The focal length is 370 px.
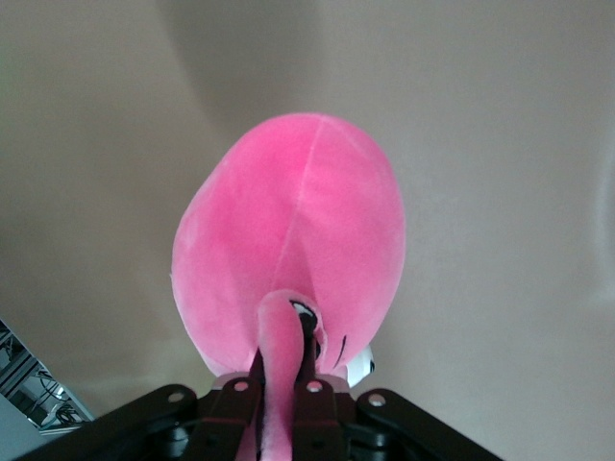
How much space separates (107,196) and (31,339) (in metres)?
0.433

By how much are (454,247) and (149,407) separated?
0.531 m

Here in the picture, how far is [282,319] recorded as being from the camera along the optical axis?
0.489 feet

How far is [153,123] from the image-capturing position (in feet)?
1.656

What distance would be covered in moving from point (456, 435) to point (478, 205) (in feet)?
1.585

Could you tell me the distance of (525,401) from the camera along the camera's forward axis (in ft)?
2.389

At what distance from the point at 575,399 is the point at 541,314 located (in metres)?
0.240

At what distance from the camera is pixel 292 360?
14.0 cm

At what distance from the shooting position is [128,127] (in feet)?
1.676

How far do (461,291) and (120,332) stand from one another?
2.108 feet

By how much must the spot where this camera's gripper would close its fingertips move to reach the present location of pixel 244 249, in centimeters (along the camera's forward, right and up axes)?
(1.4, -2.1, 5.5)

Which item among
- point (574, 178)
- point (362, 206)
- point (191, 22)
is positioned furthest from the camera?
point (574, 178)

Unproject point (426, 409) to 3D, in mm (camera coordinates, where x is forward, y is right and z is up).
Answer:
(766, 240, -363)

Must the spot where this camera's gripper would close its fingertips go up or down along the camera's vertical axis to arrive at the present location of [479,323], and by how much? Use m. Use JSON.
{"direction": "down", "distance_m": 0.090}

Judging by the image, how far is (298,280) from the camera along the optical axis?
0.176 m

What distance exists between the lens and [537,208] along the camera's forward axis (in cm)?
52.2

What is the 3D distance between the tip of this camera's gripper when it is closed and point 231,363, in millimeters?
31

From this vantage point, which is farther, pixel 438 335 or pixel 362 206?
pixel 438 335

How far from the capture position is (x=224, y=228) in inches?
7.36

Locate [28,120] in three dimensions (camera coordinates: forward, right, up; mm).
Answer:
(518, -396, 160)

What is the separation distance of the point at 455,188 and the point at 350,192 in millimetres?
370

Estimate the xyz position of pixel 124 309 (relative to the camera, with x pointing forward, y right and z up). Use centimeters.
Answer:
(69.6, -34.9, -14.1)

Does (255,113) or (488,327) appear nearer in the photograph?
(255,113)

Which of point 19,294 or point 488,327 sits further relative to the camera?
point 19,294

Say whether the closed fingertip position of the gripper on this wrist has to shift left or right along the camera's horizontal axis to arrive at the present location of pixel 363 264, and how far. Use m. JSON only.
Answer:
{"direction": "right", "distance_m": 0.038}

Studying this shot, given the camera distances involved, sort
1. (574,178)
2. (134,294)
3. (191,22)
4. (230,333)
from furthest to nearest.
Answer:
(134,294), (574,178), (191,22), (230,333)

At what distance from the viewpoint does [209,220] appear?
0.193 metres
